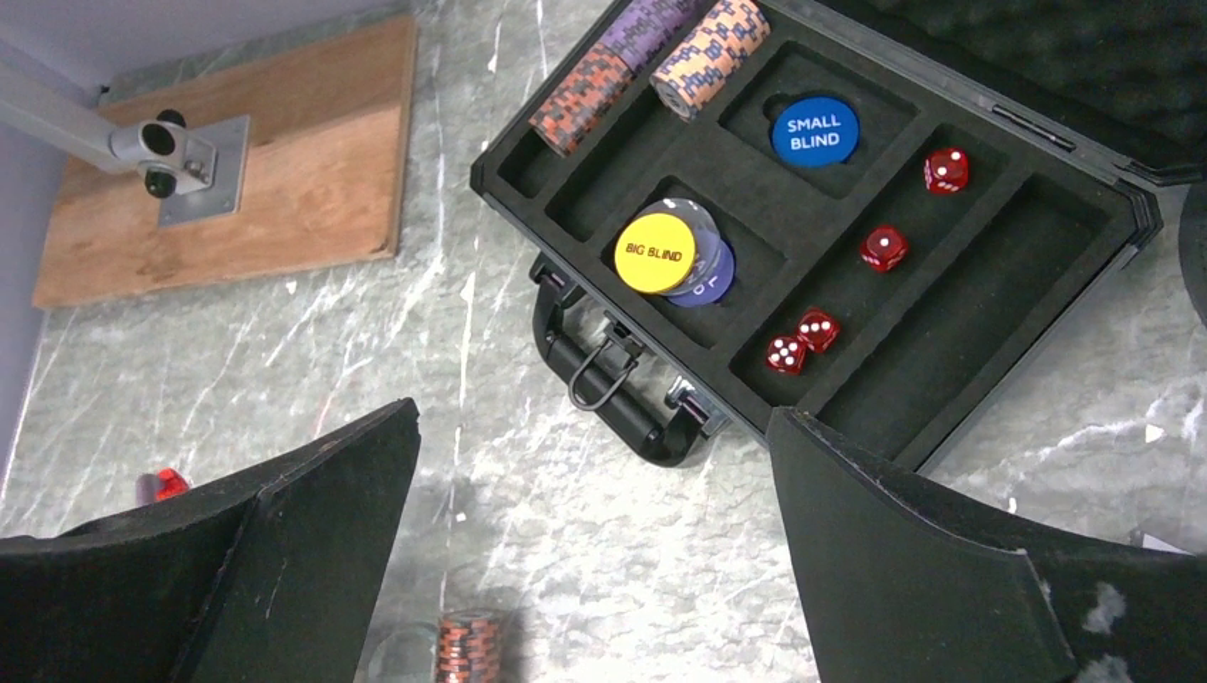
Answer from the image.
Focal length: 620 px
Measured across, the blue SMALL BLIND button at x=816, y=130 comes to 1.9 inches.
Of the blue SMALL BLIND button at x=816, y=130 and the open black case, the one sitting further away is the blue SMALL BLIND button.
The distance between the lens and the yellow BIG BLIND button at x=651, y=251 is 14.1 inches.
